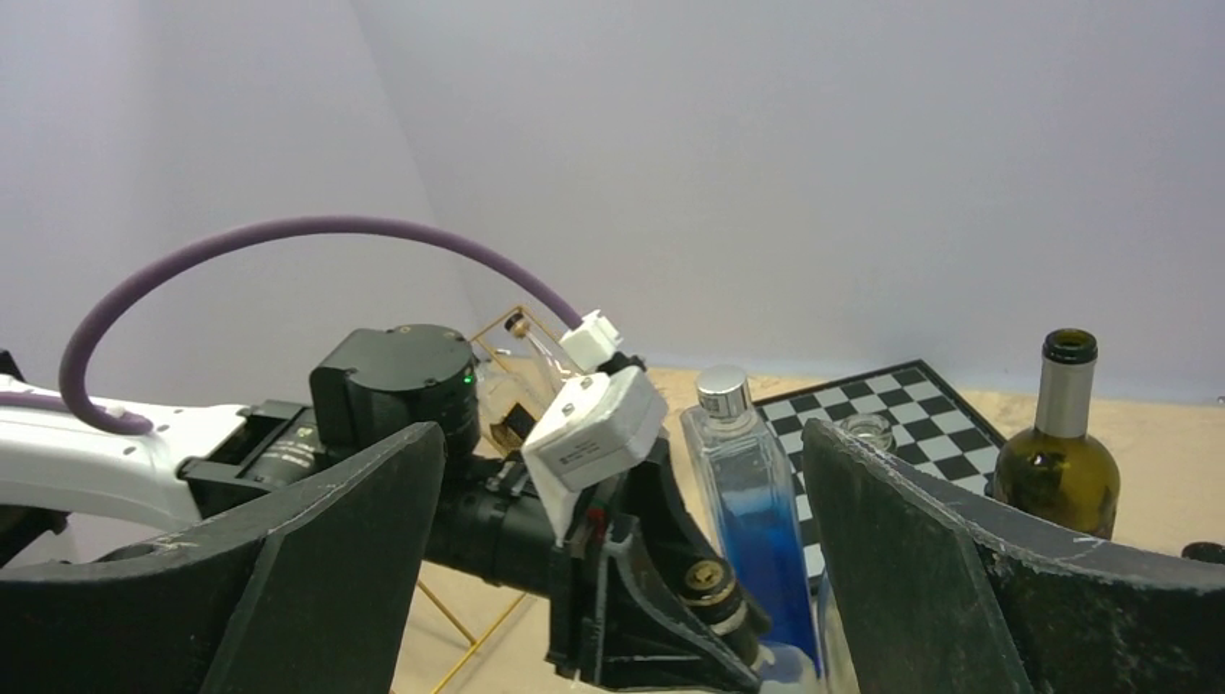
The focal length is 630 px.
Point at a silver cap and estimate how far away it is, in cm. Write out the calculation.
Position in the image: (725, 401)
Opposite edges: (720, 365), (726, 419)
Span in pixels = √((726 - 720)² + (419 - 365)²) = 54 px
Real span ≈ 3.7 cm
Distance = focal length × real span / span in pixels = 630 × 3.7 / 54 = 43.2 cm
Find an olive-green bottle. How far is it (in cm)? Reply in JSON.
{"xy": [1056, 469], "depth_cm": 41.5}
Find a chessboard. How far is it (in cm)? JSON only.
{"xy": [946, 440], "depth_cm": 71.6}
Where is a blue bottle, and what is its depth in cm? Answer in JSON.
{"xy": [741, 466], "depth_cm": 41.3}
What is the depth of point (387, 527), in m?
0.12
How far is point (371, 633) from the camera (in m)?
0.11
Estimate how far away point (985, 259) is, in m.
0.75
